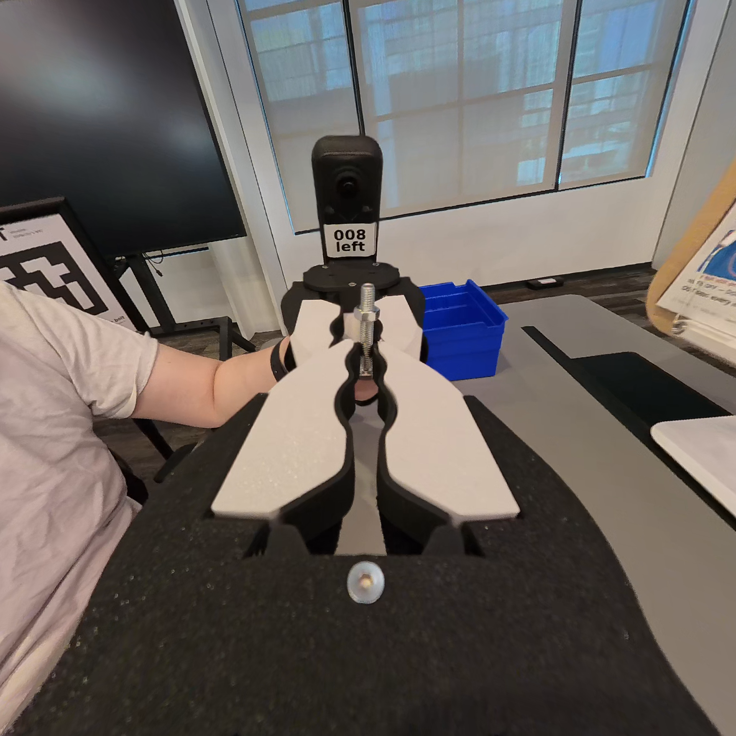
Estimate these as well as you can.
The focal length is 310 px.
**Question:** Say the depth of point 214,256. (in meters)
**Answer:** 2.408 meters.

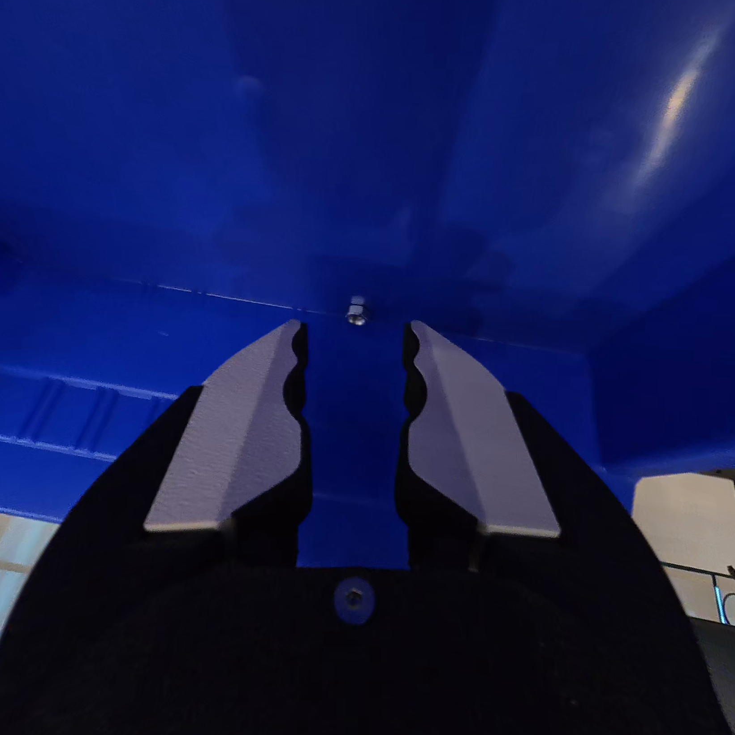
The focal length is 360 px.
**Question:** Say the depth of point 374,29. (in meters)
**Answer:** 0.062 meters.

